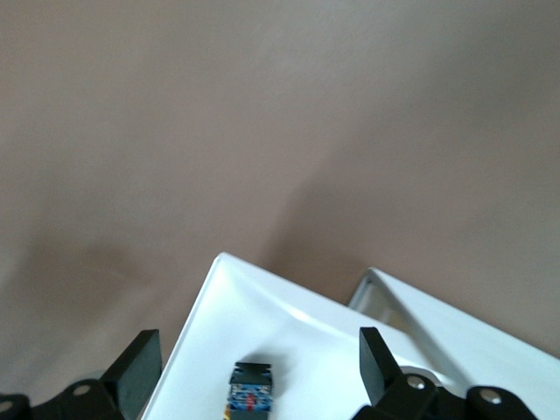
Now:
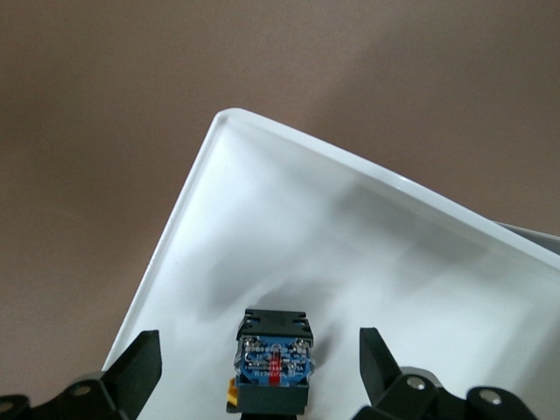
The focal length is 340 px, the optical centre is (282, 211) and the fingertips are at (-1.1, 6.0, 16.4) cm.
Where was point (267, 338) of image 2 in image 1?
[245, 385]
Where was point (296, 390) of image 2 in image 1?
[261, 414]
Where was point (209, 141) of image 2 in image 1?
[213, 271]
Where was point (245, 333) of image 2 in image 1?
[233, 382]
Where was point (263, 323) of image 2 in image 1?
[244, 373]
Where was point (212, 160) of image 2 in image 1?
[214, 282]
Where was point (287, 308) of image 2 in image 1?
[260, 361]
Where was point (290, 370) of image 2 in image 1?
[258, 403]
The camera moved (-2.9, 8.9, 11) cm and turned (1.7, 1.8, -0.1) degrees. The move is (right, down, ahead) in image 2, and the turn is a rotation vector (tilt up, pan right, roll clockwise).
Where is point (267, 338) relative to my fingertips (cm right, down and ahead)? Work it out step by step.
Same point in image 1: (245, 385)
Lens distortion: small
Corrected for the turn = (245, 385) rotated by (-1.7, -1.8, 0.1) degrees = (233, 399)
Disparity in y = 399 - 338 = 61 px
Pixels from centre = 399 - 211 = 188 px
Depth = (focal length · move down - pixels from centre · move ahead) / disparity = (340 · 8.9 - 188 · 11) / 61 = (3026 - 2068) / 61 = 958 / 61 = 15.7 cm
Right of the camera = (x - centre x) · depth / focal length = (267 - 282) · 15.7 / 340 = -0.7 cm
Down from the camera = (y - centre y) · depth / focal length = (338 - 211) · 15.7 / 340 = 5.9 cm
Offset = (right, down, depth) - fingertips = (-0.7, 5.9, 15.7) - (-1.1, 6.0, 16.4) = (0.4, -0.1, -0.7) cm
Between the fingers? yes
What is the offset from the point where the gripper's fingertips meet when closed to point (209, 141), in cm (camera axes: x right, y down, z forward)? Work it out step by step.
Same point in image 1: (213, 271)
Lens distortion: small
Corrected for the turn = (213, 271) rotated by (-1.7, -1.8, 0.1) degrees = (201, 282)
Disparity in y = 282 - 141 = 141 px
Pixels from centre = 282 - 211 = 71 px
Depth = (focal length · move down - pixels from centre · move ahead) / disparity = (340 · 8.9 - 71 · 11) / 141 = (3026 - 781) / 141 = 2245 / 141 = 15.9 cm
Right of the camera = (x - centre x) · depth / focal length = (209 - 282) · 15.9 / 340 = -3.4 cm
Down from the camera = (y - centre y) · depth / focal length = (141 - 211) · 15.9 / 340 = -3.3 cm
Offset = (right, down, depth) - fingertips = (-3.4, -3.3, 15.9) - (-1.1, 6.0, 16.4) = (-2.3, -9.3, -0.5) cm
Between the fingers? no
